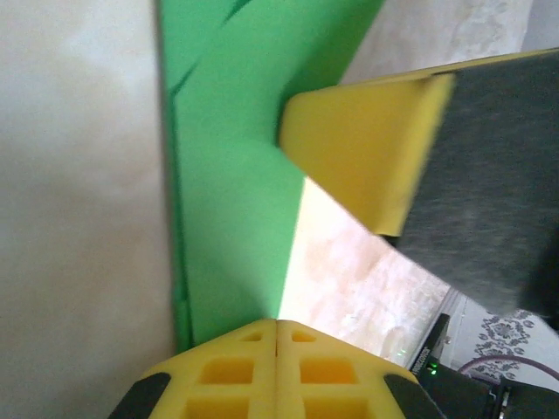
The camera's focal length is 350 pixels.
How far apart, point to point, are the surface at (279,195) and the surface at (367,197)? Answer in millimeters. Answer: I'd say 31 millimeters.
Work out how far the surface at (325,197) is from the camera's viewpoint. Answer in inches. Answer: It's about 4.7 inches away.
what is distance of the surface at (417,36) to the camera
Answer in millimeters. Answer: 149 millimeters from the camera.
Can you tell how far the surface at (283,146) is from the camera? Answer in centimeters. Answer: 8.7 centimeters or so.
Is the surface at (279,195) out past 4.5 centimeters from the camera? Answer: yes
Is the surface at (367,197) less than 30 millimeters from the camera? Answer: no
